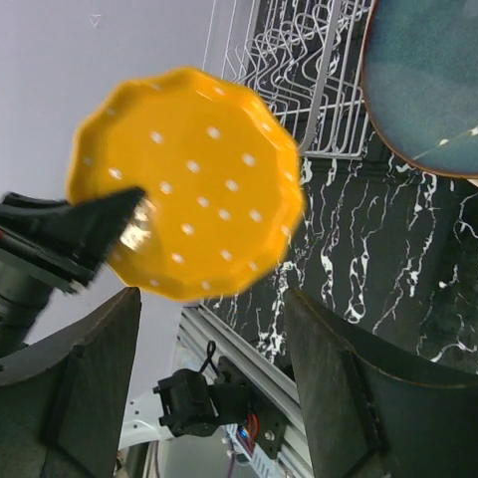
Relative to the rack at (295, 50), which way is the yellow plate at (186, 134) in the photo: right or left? left
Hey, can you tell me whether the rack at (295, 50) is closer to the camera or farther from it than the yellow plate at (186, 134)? farther
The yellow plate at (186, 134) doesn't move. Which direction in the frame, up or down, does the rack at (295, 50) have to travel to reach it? down
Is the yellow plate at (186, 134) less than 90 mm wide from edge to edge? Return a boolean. false
